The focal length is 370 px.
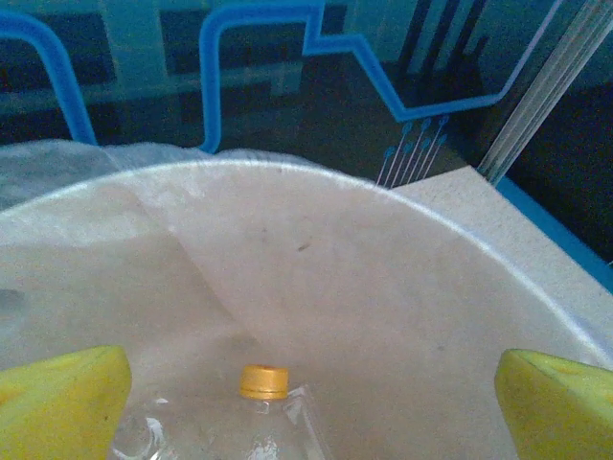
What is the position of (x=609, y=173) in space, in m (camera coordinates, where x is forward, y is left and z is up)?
(0.569, -0.468, 0.086)

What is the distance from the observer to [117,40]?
11.15 inches

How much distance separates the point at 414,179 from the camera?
652mm

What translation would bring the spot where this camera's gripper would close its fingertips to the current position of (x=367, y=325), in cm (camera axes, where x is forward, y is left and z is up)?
(13.2, -3.6, -2.4)

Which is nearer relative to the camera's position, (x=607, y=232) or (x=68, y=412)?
(x=68, y=412)

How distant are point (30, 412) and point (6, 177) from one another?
0.312 ft

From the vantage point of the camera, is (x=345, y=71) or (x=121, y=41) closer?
(x=121, y=41)

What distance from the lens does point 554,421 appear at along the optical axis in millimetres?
72

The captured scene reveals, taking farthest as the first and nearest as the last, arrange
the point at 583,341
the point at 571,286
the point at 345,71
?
the point at 571,286 > the point at 345,71 > the point at 583,341

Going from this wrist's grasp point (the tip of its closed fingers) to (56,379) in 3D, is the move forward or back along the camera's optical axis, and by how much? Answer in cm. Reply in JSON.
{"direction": "back", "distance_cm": 2.1}

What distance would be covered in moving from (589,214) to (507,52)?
1.004 ft

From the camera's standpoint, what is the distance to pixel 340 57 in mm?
393

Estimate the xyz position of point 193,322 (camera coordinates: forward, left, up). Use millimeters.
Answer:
(227, 69, -57)

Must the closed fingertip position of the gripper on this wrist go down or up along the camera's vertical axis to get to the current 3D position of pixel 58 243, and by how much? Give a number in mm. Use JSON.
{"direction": "up", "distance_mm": 29}

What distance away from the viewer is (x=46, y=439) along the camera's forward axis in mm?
67

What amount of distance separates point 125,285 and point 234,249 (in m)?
0.055

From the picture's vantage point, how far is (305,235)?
20.5cm

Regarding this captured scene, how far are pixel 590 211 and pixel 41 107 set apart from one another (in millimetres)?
750

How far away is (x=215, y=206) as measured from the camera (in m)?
0.175

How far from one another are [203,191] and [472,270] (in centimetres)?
12.7

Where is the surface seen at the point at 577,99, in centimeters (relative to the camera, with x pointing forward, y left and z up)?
(57.9, -42.5, 20.4)

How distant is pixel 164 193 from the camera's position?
0.158m

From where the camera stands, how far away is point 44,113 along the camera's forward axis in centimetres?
29.5

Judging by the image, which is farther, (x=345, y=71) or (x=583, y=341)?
(x=345, y=71)

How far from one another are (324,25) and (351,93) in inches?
3.75

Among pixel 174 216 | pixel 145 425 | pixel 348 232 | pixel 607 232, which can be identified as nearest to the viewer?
pixel 174 216

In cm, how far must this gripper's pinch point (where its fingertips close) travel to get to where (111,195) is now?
10.5
